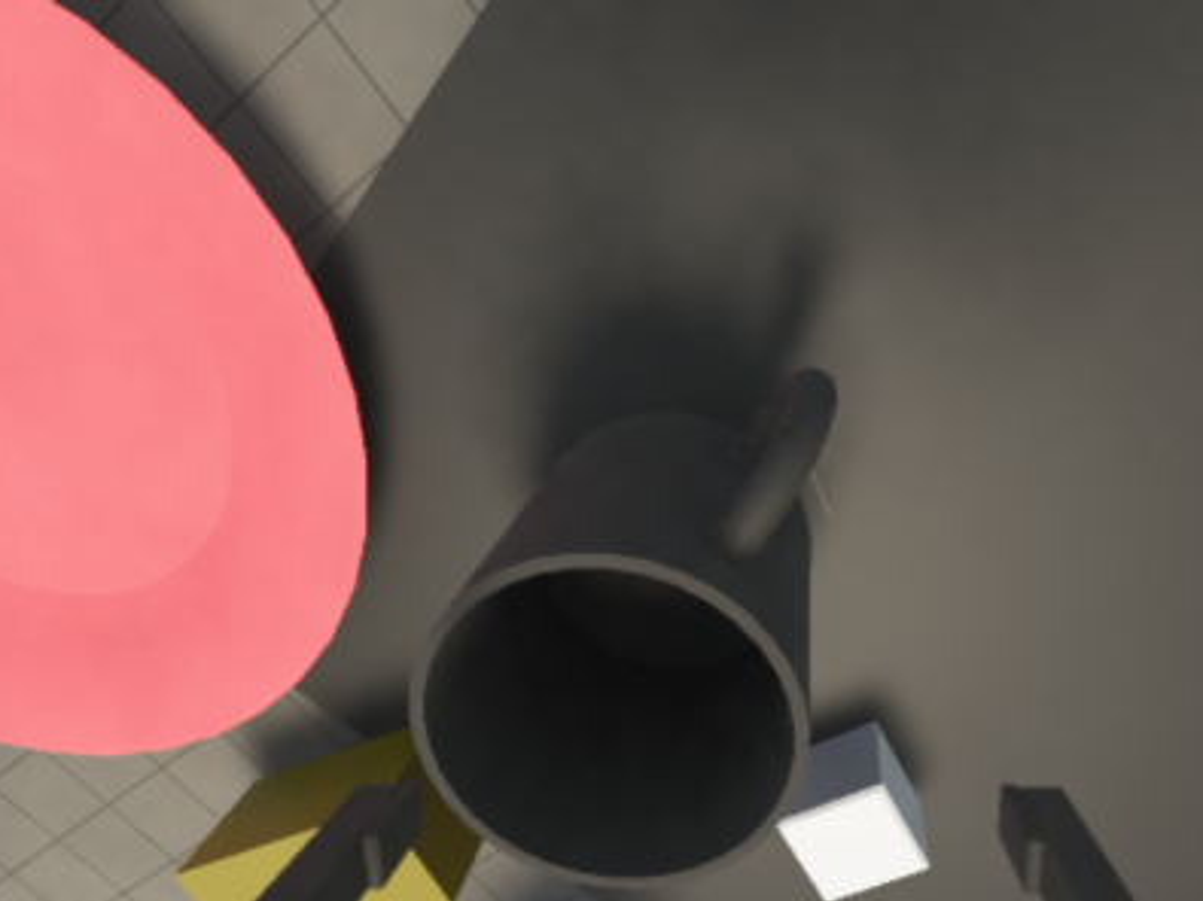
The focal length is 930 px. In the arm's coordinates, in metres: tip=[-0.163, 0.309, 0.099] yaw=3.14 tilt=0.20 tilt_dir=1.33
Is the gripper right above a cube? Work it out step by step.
Cube: at (854, 817)
Going straight down, the gripper lands at: (753, 518)
Error right in the picture ≈ 0.030 m
Error up in the picture ≈ -0.083 m
Picture right, in the arm's axes = (cos(yaw), sin(yaw)) = (cos(3.14), sin(3.14)) = (-1.000, 0.002)
Picture up, in the arm's axes = (-sin(yaw), cos(yaw)) = (-0.002, -1.000)
Move = error right × picture right + error up × picture up = 0.030 × (-1.000, 0.002) + (-0.083) × (-0.002, -1.000) = (-0.030, 0.083) m
Goal = tip + move = (-0.163, 0.309) + (-0.030, 0.083) = (-0.193, 0.392) m
Distance to move = √((-0.030)² + 0.083²) = 0.088 m
Lined up (within 0.02 m)? 0.088 ≥ 0.02, so no
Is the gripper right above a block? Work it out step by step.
Block: at (296, 814)
Going straight down, the gripper lands at: (753, 518)
Error right in the picture ≈ -0.144 m
Error up in the picture ≈ -0.089 m
Picture right, in the arm's axes = (cos(yaw), sin(yaw)) = (cos(3.14), sin(3.14)) = (-1.000, 0.002)
Picture up, in the arm's axes = (-sin(yaw), cos(yaw)) = (-0.002, -1.000)
Move = error right × picture right + error up × picture up = -0.144 × (-1.000, 0.002) + (-0.089) × (-0.002, -1.000) = (0.144, 0.089) m
Goal = tip + move = (-0.163, 0.309) + (0.144, 0.089) = (-0.019, 0.398) m
Distance to move = √(0.144² + 0.089²) = 0.169 m
Lined up (within 0.02 m)? 0.169 ≥ 0.02, so no
